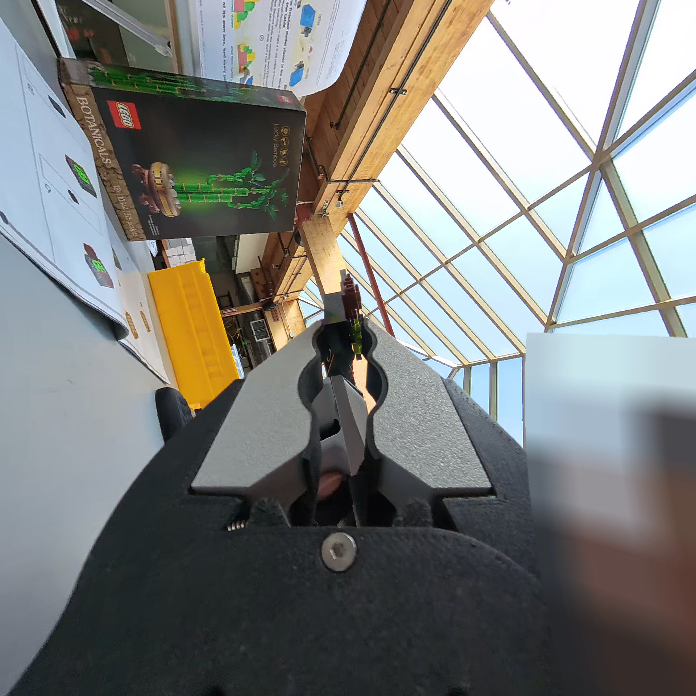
(1) Depth of point (555, 106) from the viewer (m)?
Solution: It's roughly 3.09 m from the lens.
(2) camera to point (674, 155) longer than camera to point (276, 372)? Yes or no?
Solution: yes
(3) Tell which is farther away: point (416, 16) or point (116, 26).
Solution: Farther: point (116, 26)
(4) Where along the depth axis is point (660, 67), counting from the camera (m)?
Solution: Point (660, 67) sits about 2.52 m away.
(5) Point (307, 382) — depth (m)?
Solution: 0.10 m or so.
(6) Tell me how far it is between point (276, 372) and point (416, 16). In m, please.
Solution: Best guess: 4.03 m.
(7) dist point (660, 67) to point (555, 106) (m)?
Solution: Just about 0.77 m.
